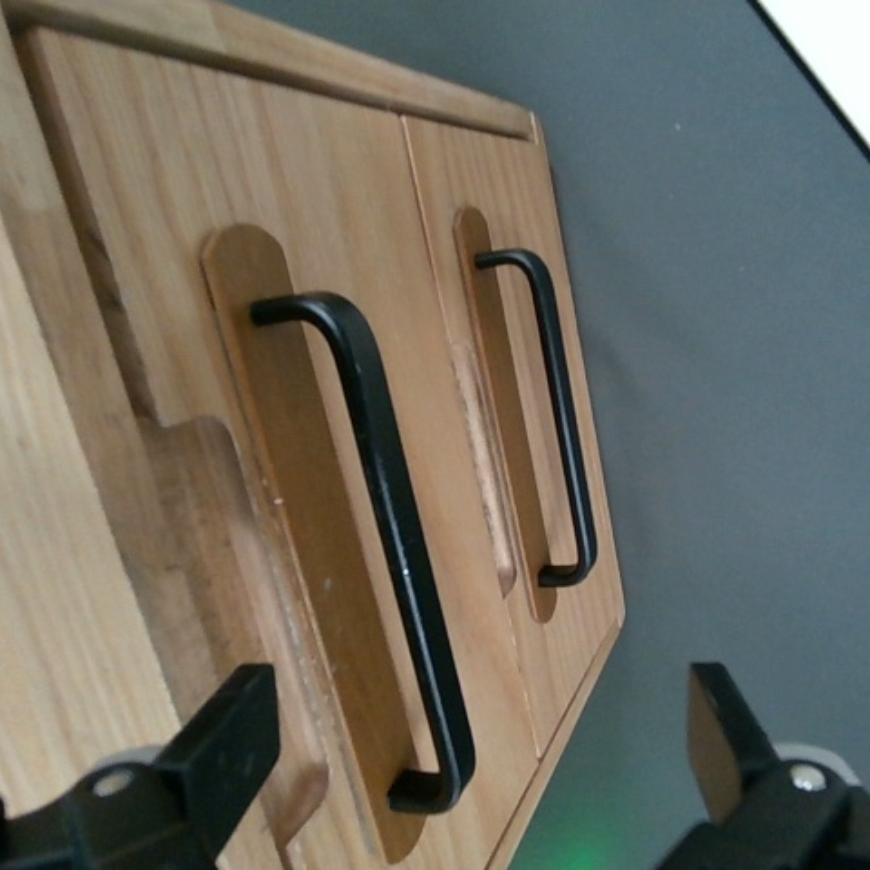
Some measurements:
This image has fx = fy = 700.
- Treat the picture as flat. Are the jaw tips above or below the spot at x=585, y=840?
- above
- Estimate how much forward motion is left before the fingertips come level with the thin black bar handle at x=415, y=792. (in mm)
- about 63 millimeters
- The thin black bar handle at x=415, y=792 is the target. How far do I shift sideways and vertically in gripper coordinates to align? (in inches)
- 1.0 inches left and 2.8 inches down
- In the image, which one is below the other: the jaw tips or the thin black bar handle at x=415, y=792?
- the thin black bar handle at x=415, y=792
